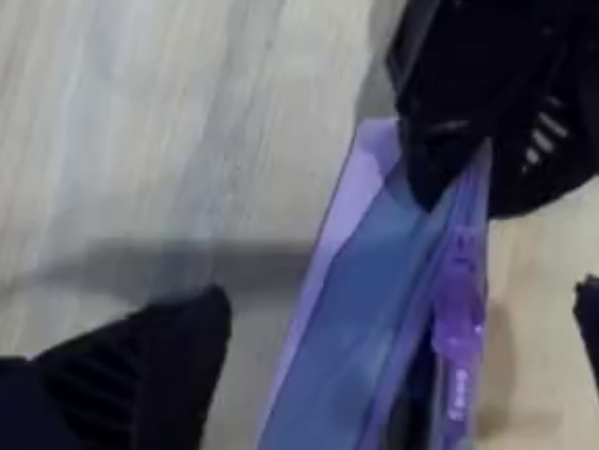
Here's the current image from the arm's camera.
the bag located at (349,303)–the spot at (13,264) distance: 0.15 m
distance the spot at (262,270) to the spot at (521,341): 0.13 m
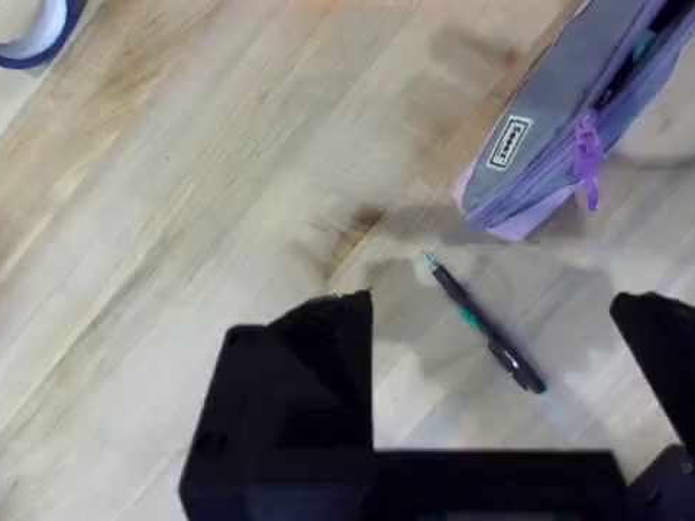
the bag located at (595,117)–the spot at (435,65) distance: 0.16 m
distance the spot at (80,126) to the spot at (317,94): 0.22 m
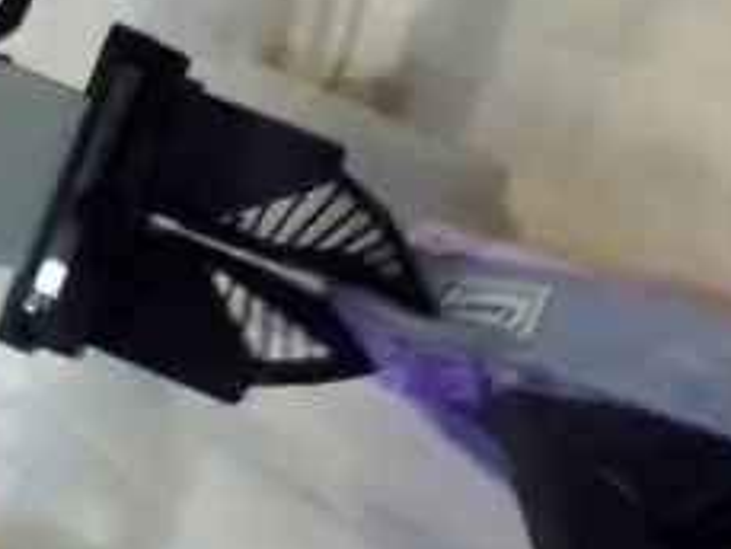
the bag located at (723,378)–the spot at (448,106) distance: 0.17 m
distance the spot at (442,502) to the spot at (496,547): 0.03 m
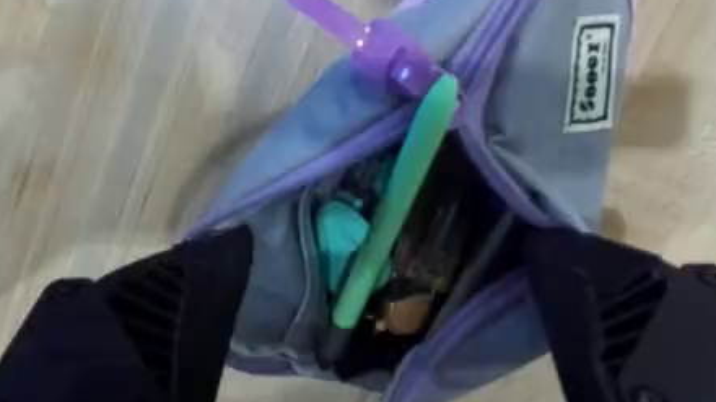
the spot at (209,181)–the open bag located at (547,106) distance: 0.17 m
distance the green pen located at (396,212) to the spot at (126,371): 0.09 m
